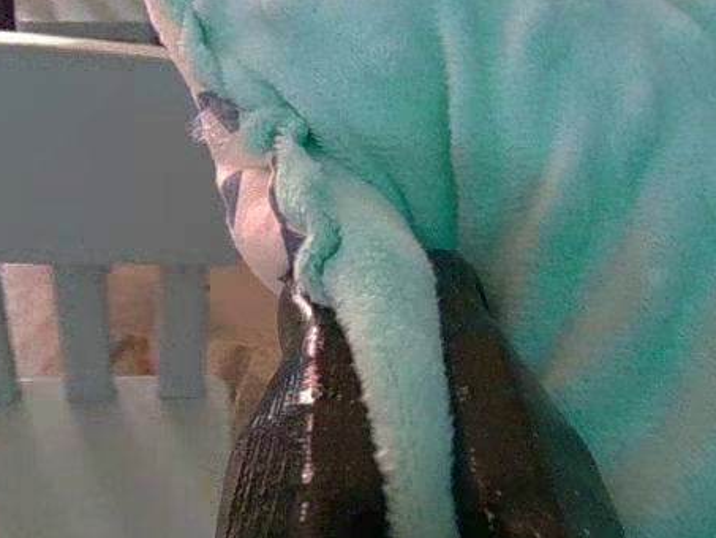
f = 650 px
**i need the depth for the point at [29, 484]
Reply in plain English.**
Measured from the camera, the point at [29, 484] is 50.5 centimeters away.

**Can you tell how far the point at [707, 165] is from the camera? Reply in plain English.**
The point at [707, 165] has a depth from the camera of 9.6 centimeters.

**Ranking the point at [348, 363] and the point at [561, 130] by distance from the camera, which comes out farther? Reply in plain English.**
Comparing how far the point at [348, 363] and the point at [561, 130] are from the camera, the farther is the point at [561, 130].

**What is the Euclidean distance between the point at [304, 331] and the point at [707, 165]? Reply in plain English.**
The vector from the point at [304, 331] to the point at [707, 165] has a length of 6.7 centimeters.

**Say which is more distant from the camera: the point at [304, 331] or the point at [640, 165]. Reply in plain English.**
In this photo, of the point at [304, 331] and the point at [640, 165], the more distant one is the point at [640, 165].

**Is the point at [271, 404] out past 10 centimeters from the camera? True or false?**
False

